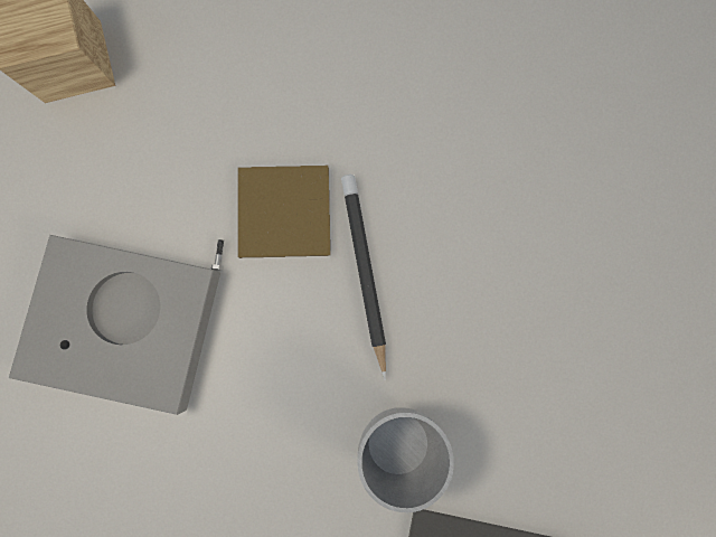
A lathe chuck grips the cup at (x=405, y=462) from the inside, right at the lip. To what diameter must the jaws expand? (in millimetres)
44
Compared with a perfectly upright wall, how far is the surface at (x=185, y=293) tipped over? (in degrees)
90
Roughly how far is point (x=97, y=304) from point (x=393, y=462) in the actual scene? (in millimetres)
194
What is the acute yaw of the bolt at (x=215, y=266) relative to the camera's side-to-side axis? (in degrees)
84
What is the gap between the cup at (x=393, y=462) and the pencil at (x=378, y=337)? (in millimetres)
18
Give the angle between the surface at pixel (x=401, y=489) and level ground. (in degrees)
82
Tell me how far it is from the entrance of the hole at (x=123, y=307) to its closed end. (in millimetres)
6
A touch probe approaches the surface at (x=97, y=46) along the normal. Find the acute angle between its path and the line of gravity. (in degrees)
90
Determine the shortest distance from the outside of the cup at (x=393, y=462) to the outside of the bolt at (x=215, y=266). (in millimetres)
124
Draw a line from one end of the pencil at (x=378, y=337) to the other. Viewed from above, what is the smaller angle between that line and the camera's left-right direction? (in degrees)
80
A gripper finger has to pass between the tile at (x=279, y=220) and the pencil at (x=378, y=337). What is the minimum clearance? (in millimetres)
8
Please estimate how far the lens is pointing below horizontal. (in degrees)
84
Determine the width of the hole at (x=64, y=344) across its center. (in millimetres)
6
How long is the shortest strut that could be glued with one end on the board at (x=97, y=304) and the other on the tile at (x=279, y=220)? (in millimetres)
14
